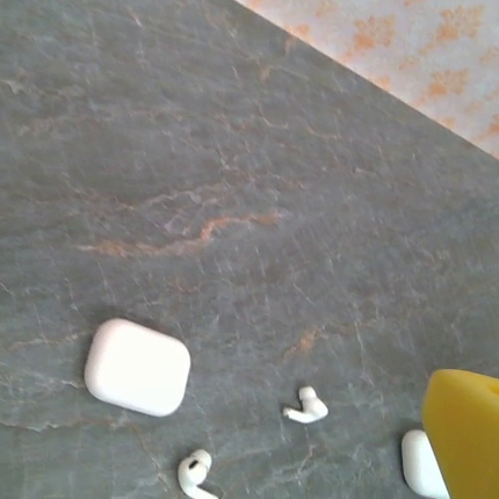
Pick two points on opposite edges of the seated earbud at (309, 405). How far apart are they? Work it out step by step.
True size ≈ 2.2 cm
Opposite edges: (297, 421), (317, 396)
Size in pixels = √((317 − 297)² + (421 − 396)²) = 32 px
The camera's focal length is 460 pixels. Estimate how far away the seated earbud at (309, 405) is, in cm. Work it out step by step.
Distance from the camera = focal length × true size ÷ size in pixels = 460 × 2.2 ÷ 32 = 31.6 cm
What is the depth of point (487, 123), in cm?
66.2
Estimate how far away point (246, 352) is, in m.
0.314
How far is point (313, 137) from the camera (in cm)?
45.2
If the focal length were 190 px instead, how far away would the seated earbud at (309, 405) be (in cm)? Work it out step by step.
Distance from the camera = focal length × true size ÷ size in pixels = 190 × 2.2 ÷ 32 = 13.1 cm
